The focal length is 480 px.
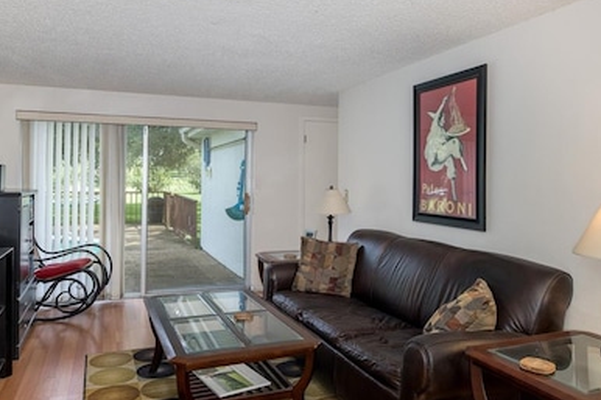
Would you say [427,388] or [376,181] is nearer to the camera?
[427,388]

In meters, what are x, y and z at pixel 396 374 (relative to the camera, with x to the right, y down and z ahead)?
(0.45, 0.82, 2.32)

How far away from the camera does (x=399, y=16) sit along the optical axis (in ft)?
9.01

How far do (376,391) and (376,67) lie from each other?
257cm

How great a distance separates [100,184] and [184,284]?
1.47 m

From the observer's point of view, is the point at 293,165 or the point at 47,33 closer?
the point at 47,33

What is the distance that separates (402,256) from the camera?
11.4 feet

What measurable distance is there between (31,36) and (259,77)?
1.84m

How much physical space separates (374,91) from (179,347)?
9.61 ft

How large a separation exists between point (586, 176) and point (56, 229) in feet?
15.6

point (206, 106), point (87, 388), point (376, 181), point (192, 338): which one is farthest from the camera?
point (206, 106)

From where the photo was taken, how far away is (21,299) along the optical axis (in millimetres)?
3592

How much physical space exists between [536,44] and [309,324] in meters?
2.18

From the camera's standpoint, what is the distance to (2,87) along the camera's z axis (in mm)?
4623

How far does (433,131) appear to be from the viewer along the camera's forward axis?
3535mm

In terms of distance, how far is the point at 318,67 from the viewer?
13.0 feet

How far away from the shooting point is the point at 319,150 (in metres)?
5.92

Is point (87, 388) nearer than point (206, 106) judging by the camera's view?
Yes

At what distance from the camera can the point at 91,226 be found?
5.11 metres

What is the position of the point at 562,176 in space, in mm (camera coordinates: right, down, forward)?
(1403, -129, 2639)

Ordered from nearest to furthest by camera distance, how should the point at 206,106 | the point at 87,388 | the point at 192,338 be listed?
1. the point at 192,338
2. the point at 87,388
3. the point at 206,106

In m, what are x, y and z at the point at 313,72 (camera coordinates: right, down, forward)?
(0.11, -1.10, 4.14)

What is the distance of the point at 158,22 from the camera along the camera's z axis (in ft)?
9.33
